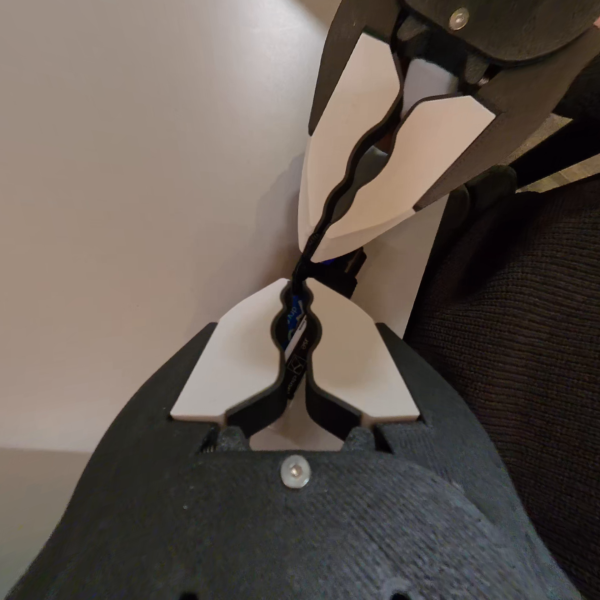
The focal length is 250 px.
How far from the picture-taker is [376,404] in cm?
6.7

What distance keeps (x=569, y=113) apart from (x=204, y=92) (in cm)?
28.9

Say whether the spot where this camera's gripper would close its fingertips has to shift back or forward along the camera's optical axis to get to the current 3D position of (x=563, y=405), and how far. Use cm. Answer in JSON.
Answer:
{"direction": "forward", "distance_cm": 3.7}

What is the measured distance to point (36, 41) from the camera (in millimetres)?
137

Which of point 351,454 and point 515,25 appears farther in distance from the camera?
point 515,25

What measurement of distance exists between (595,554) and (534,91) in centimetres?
26.0

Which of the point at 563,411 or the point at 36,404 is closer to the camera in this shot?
the point at 36,404

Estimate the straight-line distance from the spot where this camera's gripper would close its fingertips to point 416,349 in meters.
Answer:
0.150

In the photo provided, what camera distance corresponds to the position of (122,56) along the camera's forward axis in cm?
14.9

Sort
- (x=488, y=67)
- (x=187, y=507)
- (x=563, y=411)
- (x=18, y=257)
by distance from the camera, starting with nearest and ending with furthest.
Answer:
(x=187, y=507)
(x=488, y=67)
(x=18, y=257)
(x=563, y=411)

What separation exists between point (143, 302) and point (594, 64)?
0.339m

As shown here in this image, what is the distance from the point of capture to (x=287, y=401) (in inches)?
6.55

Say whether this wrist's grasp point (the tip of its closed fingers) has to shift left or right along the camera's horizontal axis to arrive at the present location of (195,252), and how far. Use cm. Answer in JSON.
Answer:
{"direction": "left", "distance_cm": 6.5}

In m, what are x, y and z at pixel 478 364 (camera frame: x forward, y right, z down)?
(0.199, 0.141, 0.051)

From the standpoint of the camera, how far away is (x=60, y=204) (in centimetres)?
14.0

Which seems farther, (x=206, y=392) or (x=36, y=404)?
(x=36, y=404)

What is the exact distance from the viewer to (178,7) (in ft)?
0.521

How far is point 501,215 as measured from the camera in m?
0.252

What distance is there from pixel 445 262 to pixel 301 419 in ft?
0.646

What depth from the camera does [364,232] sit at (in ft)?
0.397

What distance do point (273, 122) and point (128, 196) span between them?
109 mm

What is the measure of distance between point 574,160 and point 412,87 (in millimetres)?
322

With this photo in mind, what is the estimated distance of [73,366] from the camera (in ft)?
0.462

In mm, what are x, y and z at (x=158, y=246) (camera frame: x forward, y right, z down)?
(155, -87, -33)

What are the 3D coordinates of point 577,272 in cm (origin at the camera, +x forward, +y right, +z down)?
(18.9, 20.8, -2.1)

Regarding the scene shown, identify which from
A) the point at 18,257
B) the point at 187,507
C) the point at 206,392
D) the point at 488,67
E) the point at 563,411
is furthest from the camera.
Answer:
the point at 563,411

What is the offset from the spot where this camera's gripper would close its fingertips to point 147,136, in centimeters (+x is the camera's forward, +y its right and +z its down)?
(0.9, -9.1, -9.1)
